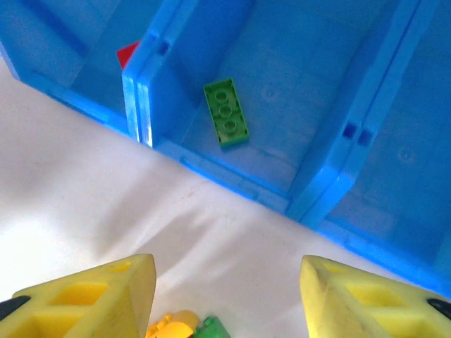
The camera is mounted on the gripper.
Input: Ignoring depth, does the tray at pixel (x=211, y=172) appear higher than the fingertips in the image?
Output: yes
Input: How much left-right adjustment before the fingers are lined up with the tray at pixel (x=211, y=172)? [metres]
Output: left 0.014 metres
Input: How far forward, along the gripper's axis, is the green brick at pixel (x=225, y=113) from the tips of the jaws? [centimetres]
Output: 20.9 centimetres
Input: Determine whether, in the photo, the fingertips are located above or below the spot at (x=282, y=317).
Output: above
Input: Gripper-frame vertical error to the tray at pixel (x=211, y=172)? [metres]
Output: down 0.039 metres
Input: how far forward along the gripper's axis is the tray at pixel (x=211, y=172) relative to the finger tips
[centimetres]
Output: 14.5 centimetres
